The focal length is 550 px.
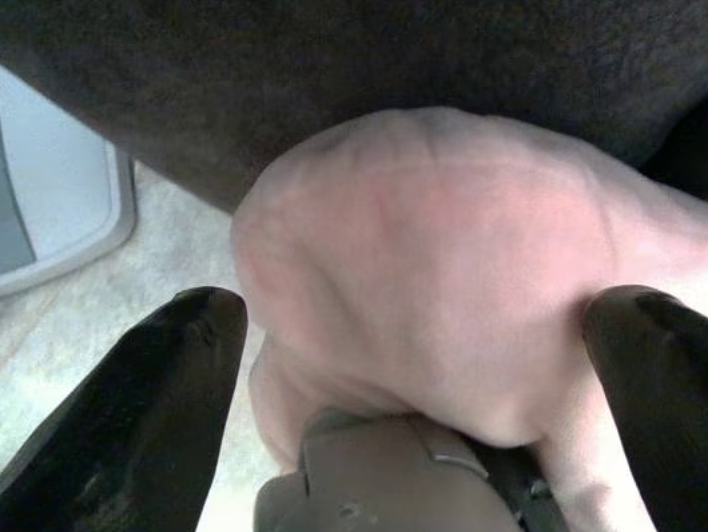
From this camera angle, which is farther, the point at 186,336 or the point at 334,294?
the point at 334,294

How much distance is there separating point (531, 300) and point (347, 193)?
0.143ft

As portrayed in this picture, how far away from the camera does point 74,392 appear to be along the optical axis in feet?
0.222

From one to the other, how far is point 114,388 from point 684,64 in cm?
14.4

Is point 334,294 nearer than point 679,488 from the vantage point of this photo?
No

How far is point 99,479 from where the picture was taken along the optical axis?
0.057 m

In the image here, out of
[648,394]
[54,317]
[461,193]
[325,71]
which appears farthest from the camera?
[54,317]

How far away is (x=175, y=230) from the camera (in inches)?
18.08

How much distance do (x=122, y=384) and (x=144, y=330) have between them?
0.042 feet

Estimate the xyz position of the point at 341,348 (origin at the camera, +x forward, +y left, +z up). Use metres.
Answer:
(0.127, 0.003, -0.019)

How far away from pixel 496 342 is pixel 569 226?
29mm

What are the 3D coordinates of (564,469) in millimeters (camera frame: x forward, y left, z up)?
(115, -46, -45)

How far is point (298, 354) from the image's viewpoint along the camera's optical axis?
0.458 ft

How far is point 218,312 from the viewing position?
3.65 inches

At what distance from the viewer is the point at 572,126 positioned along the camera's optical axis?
15.7 cm

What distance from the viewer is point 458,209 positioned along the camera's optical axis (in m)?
0.107

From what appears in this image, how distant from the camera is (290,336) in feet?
0.449

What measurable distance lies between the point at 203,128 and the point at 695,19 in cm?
14.0

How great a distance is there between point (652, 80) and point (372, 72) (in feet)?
0.238

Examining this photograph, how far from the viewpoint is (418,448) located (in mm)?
115

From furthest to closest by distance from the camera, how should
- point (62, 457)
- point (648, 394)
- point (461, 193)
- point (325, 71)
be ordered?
point (325, 71)
point (461, 193)
point (648, 394)
point (62, 457)

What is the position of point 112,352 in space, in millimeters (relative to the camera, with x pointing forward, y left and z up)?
(74, 33, -12)
